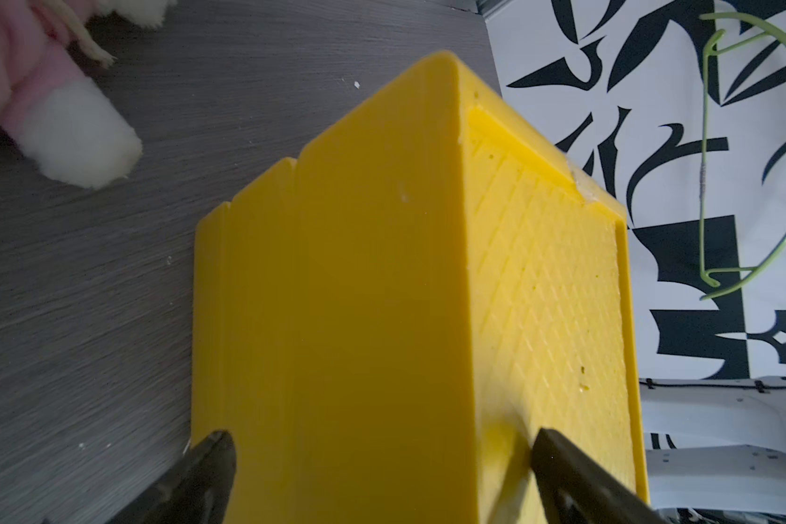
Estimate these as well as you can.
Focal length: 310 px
What's the left/right, up/down, in/out move that gets the jaws onto the yellow box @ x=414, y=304? Answer in a sentence. Answer: Go 0.010m right, 0.043m up and 0.009m forward.
